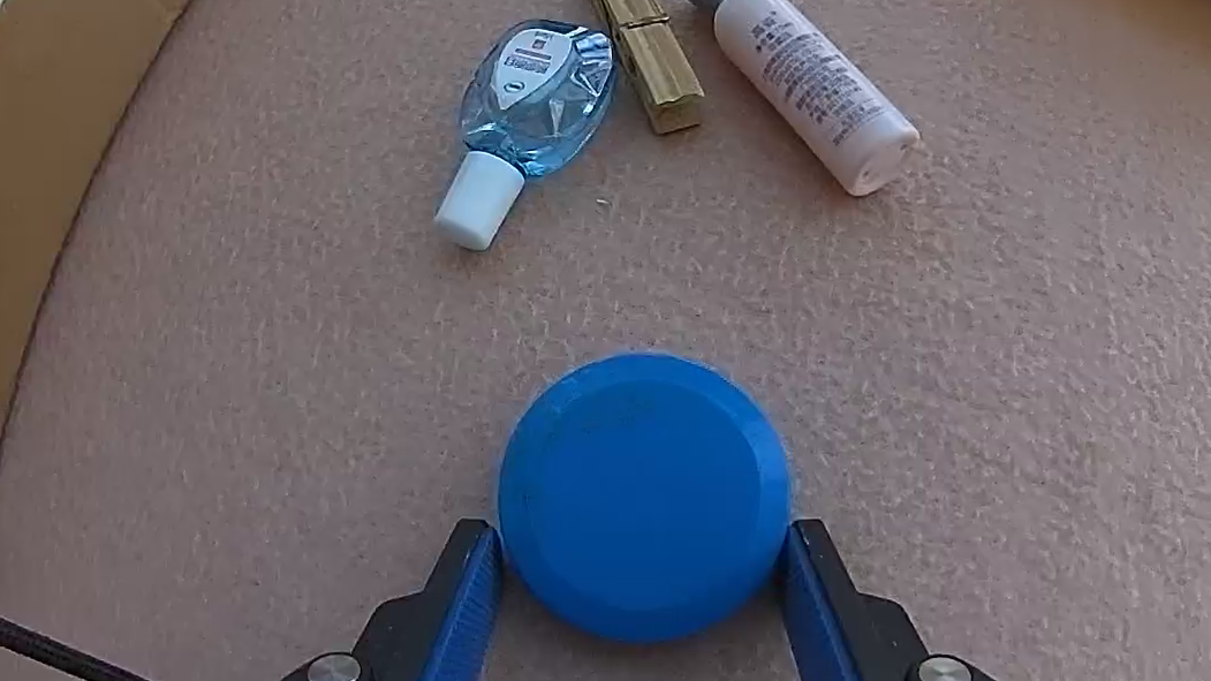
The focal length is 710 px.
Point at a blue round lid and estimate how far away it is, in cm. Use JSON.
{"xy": [643, 481], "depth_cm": 11.2}
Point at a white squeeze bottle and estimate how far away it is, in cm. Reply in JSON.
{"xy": [784, 54], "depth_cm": 13.8}
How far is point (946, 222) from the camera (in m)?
0.14
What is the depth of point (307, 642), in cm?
12.0
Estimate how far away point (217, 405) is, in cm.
13.7
